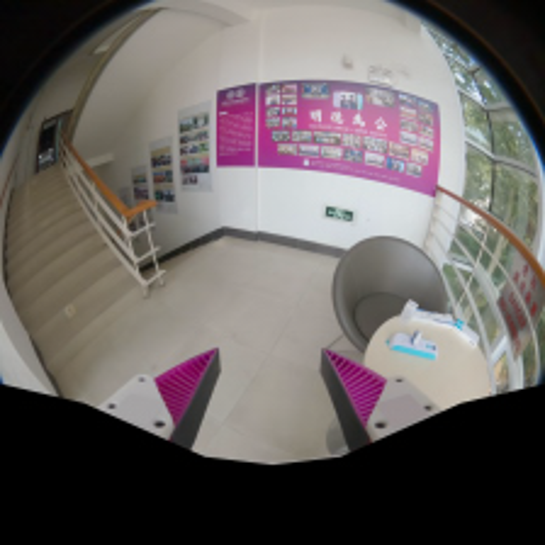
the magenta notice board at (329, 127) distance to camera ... 1.9 metres
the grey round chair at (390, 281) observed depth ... 1.3 metres
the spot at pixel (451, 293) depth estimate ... 1.2 metres
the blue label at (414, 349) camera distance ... 0.5 metres
